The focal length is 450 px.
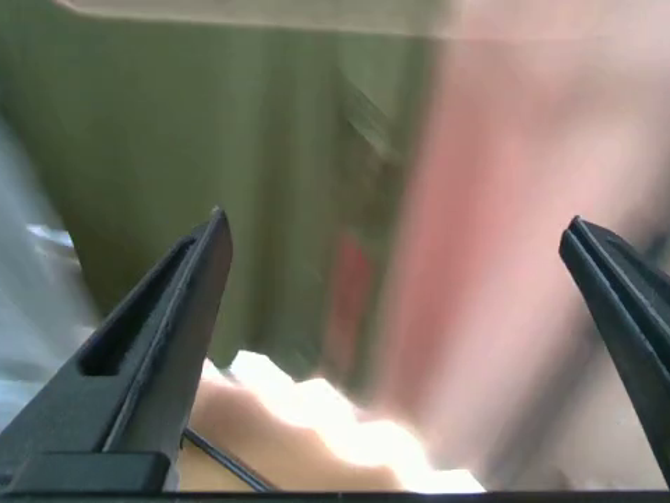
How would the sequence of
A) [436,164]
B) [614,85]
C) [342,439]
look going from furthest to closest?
1. [342,439]
2. [436,164]
3. [614,85]

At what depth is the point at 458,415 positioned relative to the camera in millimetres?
763

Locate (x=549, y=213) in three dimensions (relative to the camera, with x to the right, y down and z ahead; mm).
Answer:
(258, -46, 524)

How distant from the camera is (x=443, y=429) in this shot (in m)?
0.802

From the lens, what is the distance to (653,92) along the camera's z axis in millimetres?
412

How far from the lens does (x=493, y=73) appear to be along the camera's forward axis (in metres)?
0.493

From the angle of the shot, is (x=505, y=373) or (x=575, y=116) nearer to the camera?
(x=575, y=116)

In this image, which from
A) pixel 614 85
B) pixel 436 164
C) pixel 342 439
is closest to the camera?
pixel 614 85

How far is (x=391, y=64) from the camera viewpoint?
1.733 ft

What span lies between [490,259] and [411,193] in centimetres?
13.9

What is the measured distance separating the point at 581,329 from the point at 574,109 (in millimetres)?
284

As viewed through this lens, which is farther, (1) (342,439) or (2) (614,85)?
(1) (342,439)

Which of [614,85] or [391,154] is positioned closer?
[614,85]

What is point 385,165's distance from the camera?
1.953ft

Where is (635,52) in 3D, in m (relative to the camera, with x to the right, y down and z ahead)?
(0.286, -0.189, 0.406)

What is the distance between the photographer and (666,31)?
0.385m

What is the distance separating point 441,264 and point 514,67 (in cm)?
27.7

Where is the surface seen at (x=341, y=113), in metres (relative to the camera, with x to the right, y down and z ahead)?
(0.009, -0.173, 0.570)

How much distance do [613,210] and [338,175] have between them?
0.341 metres

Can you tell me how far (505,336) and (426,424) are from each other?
0.930 ft

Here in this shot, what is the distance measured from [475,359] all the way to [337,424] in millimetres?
393

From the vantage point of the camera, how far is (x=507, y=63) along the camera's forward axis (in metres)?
0.481

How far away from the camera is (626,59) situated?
0.413 metres
